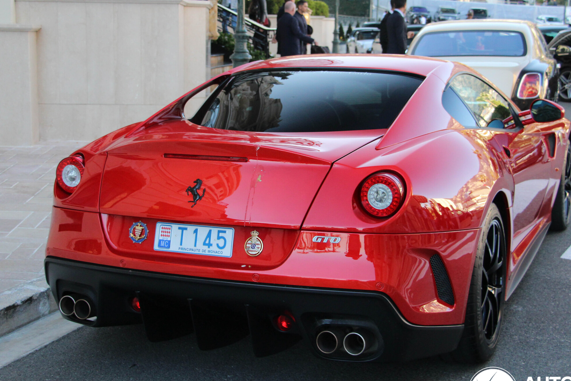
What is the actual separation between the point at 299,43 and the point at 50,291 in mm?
9490

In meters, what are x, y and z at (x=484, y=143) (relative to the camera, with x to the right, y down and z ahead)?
(0.97, -0.23, 3.49)

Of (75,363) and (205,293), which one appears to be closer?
(205,293)

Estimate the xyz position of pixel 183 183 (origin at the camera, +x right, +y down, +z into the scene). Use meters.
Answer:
(-0.41, -0.03, 2.87)

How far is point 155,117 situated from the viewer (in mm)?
3776

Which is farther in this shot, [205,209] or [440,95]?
[440,95]

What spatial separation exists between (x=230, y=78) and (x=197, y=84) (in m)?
7.05

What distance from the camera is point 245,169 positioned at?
9.22ft

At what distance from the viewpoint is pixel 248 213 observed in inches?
108

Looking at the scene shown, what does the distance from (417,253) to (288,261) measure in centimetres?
49

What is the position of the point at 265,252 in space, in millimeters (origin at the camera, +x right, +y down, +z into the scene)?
(-77, 233, 2719)

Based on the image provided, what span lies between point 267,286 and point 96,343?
4.50 feet

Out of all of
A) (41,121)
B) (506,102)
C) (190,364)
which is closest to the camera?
(190,364)

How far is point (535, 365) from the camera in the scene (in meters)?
3.32

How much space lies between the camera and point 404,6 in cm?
1225

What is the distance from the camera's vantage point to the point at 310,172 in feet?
8.99

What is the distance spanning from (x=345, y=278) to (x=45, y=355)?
1.70 metres

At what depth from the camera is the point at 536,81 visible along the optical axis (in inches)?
340

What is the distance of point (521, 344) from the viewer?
357 centimetres

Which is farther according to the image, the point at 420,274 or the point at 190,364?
the point at 190,364

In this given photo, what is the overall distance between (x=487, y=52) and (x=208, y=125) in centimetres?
676

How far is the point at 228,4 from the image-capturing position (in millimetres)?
19890

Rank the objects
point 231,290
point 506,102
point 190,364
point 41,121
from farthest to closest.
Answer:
point 41,121 > point 506,102 > point 190,364 > point 231,290
